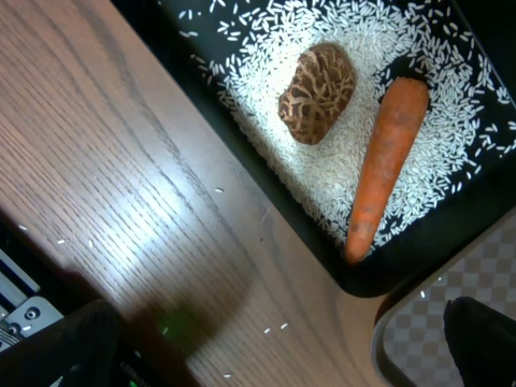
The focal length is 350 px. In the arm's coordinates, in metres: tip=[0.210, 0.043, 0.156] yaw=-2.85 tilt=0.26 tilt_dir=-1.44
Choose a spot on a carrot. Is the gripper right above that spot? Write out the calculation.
Carrot: pixel (404, 102)
Going straight down, the gripper lands at: (271, 196)
Offset right in the picture ~ 0.083 m
Offset up in the picture ~ 0.066 m
Picture right, in the arm's axes = (cos(yaw), sin(yaw)) = (cos(-2.85), sin(-2.85)) = (-0.958, -0.287)
Picture up, in the arm's axes = (-sin(yaw), cos(yaw)) = (0.287, -0.958)
Move = offset right * picture right + offset up * picture up = 0.083 * (-0.958, -0.287) + 0.066 * (0.287, -0.958) = (-0.061, -0.087) m
New position = tip + move = (0.210, 0.043) + (-0.061, -0.087) = (0.149, -0.044) m
Distance to move = sqrt((-0.061)**2 + (-0.087)**2) = 0.106 m
Lined up (within 0.02 m)? 0.106 >= 0.02, so no
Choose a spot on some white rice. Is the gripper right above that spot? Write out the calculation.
White rice: pixel (383, 32)
Going straight down, the gripper lands at: (271, 196)
Offset right in the picture ~ 0.075 m
Offset up in the picture ~ 0.113 m
Picture right, in the arm's axes = (cos(yaw), sin(yaw)) = (cos(-2.85), sin(-2.85)) = (-0.958, -0.287)
Picture up, in the arm's axes = (-sin(yaw), cos(yaw)) = (0.287, -0.958)
Move = offset right * picture right + offset up * picture up = 0.075 * (-0.958, -0.287) + 0.113 * (0.287, -0.958) = (-0.039, -0.130) m
New position = tip + move = (0.210, 0.043) + (-0.039, -0.130) = (0.171, -0.087) m
Distance to move = sqrt((-0.039)**2 + (-0.130)**2) = 0.136 m
Lined up (within 0.02 m)? 0.136 >= 0.02, so no
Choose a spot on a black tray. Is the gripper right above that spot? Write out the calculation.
Black tray: pixel (500, 22)
Going straight down, the gripper lands at: (271, 196)
Offset right in the picture ~ 0.143 m
Offset up in the picture ~ 0.117 m
Picture right, in the arm's axes = (cos(yaw), sin(yaw)) = (cos(-2.85), sin(-2.85)) = (-0.958, -0.287)
Picture up, in the arm's axes = (-sin(yaw), cos(yaw)) = (0.287, -0.958)
Move = offset right * picture right + offset up * picture up = 0.143 * (-0.958, -0.287) + 0.117 * (0.287, -0.958) = (-0.103, -0.153) m
New position = tip + move = (0.210, 0.043) + (-0.103, -0.153) = (0.107, -0.110) m
Distance to move = sqrt((-0.103)**2 + (-0.153)**2) = 0.184 m
Lined up (within 0.02 m)? 0.184 >= 0.02, so no
